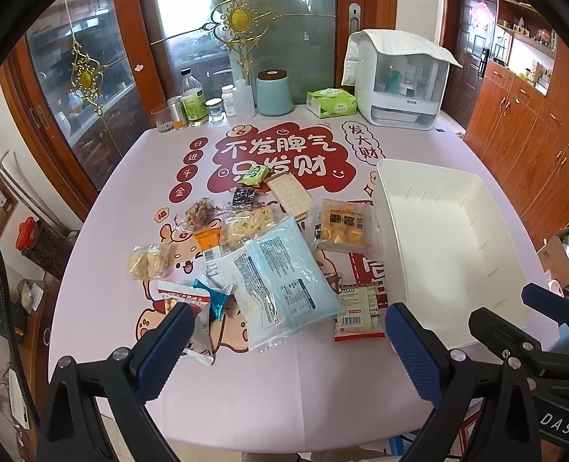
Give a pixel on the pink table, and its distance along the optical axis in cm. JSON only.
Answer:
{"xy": [251, 393], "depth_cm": 23.5}

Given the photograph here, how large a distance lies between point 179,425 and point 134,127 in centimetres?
205.5

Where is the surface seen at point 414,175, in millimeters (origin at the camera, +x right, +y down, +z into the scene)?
(231, -101, 361)

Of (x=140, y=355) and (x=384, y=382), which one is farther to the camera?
(x=384, y=382)

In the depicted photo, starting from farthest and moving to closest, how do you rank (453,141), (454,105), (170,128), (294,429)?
1. (454,105)
2. (170,128)
3. (453,141)
4. (294,429)

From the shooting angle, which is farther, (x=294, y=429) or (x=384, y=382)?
(x=384, y=382)

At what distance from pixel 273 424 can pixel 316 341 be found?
12.4cm

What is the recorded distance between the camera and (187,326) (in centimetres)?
9.8

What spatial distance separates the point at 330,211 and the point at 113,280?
1.315 ft

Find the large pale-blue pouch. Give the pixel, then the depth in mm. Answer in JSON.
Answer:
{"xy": [285, 279], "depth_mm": 276}

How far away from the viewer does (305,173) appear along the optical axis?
0.46 m

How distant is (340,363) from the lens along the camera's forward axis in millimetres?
252

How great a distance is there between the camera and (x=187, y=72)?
20.32 inches

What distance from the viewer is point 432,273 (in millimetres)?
310

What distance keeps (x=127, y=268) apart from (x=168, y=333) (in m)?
0.32

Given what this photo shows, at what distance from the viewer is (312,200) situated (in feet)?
1.29

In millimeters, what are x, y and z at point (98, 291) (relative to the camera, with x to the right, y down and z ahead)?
(-348, 109, 323)

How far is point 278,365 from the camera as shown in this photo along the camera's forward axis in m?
0.26

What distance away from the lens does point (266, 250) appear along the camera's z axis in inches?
11.64
